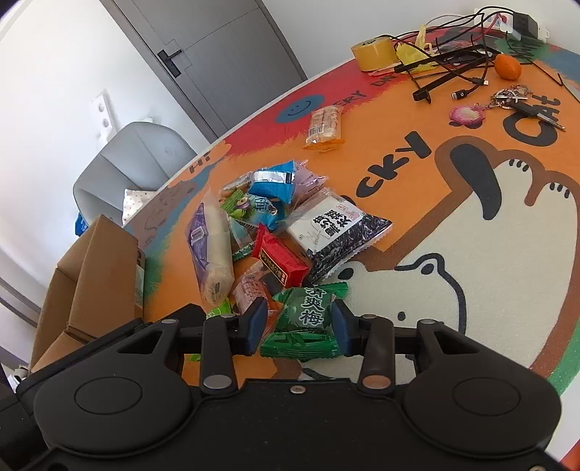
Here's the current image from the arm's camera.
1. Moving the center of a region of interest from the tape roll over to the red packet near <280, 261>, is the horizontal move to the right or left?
Left.
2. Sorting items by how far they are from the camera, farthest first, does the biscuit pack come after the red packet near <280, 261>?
No.
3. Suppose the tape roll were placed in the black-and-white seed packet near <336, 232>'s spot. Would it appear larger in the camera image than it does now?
Yes.
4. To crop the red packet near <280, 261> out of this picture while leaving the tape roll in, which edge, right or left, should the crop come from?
Left.
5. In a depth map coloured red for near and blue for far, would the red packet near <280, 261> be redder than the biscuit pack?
Yes.
